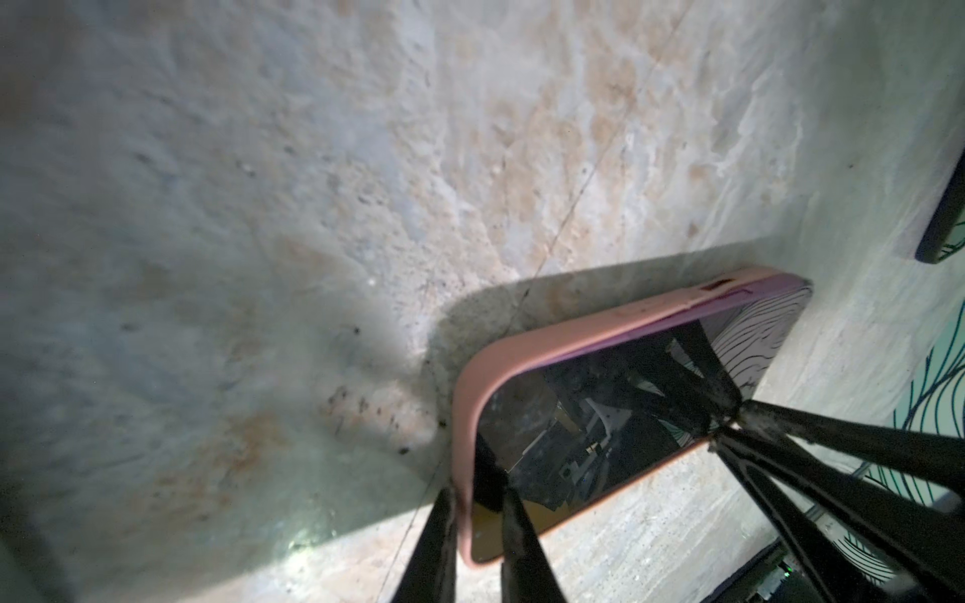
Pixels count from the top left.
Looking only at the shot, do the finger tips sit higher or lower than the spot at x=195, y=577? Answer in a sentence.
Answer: The finger tips are higher in the shot.
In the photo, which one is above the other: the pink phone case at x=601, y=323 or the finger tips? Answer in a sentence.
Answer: In the photo, the pink phone case at x=601, y=323 is above the finger tips.
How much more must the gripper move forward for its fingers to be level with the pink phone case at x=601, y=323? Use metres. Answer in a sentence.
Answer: Projected onto the approach axis, the distance from the fingertips to the pink phone case at x=601, y=323 comes to 0.019 m.
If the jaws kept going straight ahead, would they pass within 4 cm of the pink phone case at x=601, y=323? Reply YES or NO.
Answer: NO.
